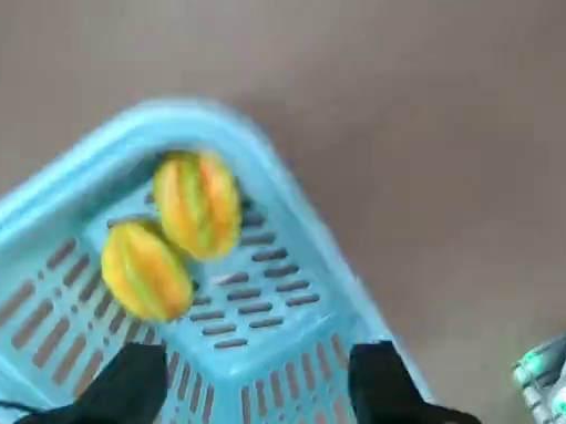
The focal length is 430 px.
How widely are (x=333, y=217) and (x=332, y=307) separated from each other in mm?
100

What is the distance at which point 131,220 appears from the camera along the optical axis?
401 millimetres

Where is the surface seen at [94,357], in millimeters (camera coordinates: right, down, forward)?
(-148, 114, 336)

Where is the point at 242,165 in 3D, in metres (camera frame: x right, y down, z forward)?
(-0.021, -0.024, 0.224)

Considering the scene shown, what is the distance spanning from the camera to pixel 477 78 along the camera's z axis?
0.402 m

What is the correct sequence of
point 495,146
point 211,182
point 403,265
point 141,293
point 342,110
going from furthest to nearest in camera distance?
1. point 403,265
2. point 495,146
3. point 342,110
4. point 141,293
5. point 211,182

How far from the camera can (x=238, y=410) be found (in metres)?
0.441

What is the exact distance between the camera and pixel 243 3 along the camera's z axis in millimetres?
362

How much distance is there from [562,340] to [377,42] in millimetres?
433

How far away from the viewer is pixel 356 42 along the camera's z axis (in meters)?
0.381

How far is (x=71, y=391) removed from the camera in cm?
30.0

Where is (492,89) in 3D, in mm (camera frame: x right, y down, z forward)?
(201, -118, 406)

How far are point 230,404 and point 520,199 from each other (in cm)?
37.6

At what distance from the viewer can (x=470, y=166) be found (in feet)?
1.417

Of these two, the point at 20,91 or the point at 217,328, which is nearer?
the point at 20,91

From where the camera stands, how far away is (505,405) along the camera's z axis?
0.553 m

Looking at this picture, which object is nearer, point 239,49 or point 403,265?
point 239,49

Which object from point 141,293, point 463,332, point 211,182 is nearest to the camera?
point 211,182

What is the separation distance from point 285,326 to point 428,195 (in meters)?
0.206

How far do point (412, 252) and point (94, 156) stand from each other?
34.7 centimetres

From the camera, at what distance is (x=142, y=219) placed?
0.402m

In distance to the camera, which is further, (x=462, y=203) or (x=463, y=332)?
(x=463, y=332)
